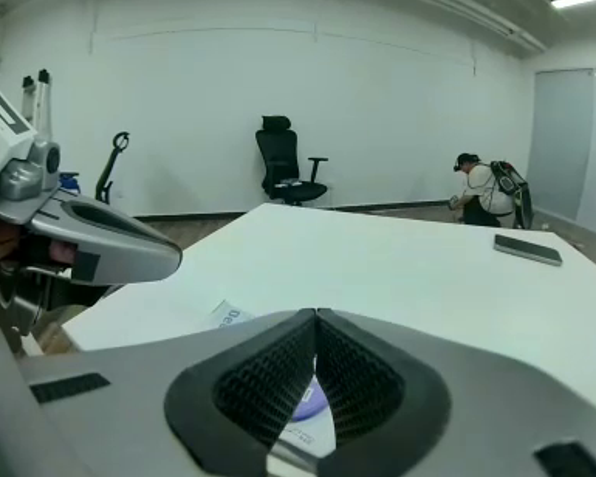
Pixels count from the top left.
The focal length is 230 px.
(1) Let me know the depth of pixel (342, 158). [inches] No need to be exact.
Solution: 99 inches
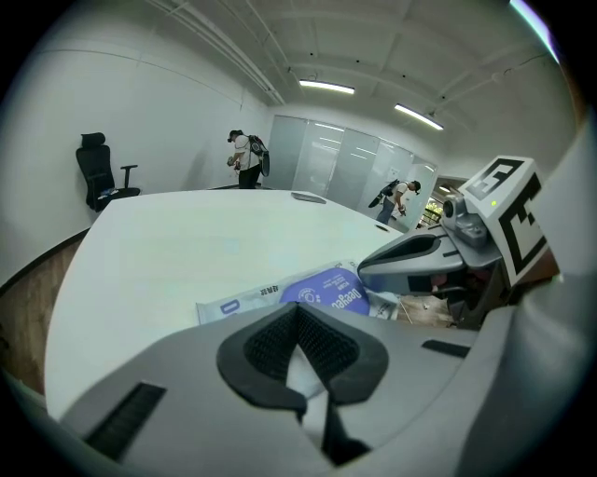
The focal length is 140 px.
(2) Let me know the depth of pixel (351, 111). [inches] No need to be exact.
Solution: 119 inches
